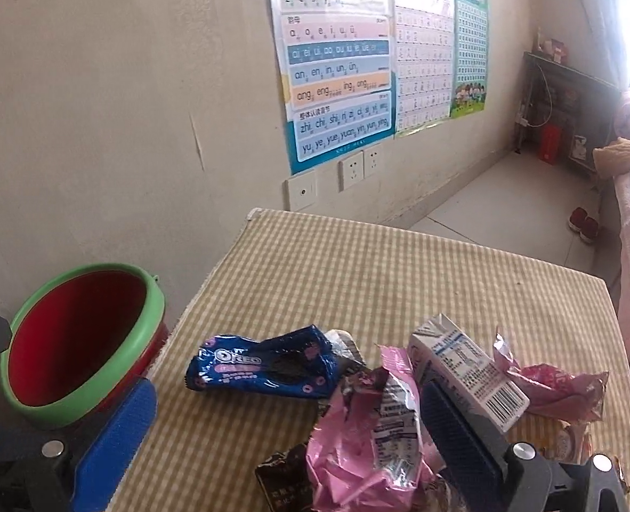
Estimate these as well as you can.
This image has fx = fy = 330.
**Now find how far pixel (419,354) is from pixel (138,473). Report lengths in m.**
about 0.260 meters

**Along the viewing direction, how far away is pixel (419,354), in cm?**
about 24.8 centimeters

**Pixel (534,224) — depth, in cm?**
about 125.5 centimeters

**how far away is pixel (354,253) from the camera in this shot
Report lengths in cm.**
about 41.1 centimeters

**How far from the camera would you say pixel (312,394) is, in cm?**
about 23.7 centimeters

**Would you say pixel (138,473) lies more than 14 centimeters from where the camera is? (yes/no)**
yes

